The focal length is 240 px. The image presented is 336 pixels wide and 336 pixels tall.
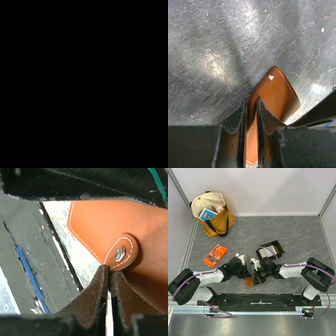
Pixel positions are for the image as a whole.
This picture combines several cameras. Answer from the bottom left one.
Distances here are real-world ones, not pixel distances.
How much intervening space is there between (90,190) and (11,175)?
0.031 metres

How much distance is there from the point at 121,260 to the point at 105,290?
34mm

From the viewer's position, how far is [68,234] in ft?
0.636

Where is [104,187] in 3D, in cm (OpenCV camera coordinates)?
(0.9, -2.8, 10.0)

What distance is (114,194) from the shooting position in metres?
0.101

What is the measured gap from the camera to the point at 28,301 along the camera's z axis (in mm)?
263

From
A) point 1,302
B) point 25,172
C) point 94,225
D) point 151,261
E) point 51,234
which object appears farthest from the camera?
point 1,302

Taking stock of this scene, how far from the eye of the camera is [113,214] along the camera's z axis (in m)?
0.141

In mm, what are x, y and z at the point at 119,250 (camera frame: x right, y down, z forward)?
(21, -1, 137)

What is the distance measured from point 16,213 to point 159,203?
171 mm

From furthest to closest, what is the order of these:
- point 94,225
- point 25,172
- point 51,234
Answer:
point 51,234
point 94,225
point 25,172

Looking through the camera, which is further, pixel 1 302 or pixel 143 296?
pixel 1 302

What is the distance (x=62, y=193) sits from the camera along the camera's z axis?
0.098m

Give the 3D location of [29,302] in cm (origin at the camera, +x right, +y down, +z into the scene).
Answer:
(-5.7, 5.3, 26.1)

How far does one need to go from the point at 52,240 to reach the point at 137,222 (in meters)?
0.100

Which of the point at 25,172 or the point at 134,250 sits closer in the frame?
the point at 25,172

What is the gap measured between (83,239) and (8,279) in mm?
151

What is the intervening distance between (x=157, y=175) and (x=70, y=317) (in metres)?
0.070

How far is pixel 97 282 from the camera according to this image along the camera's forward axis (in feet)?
0.371

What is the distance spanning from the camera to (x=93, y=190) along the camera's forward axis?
0.328 ft

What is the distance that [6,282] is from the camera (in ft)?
0.964

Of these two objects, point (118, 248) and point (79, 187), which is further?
point (118, 248)

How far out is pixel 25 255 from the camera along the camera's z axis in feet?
0.818
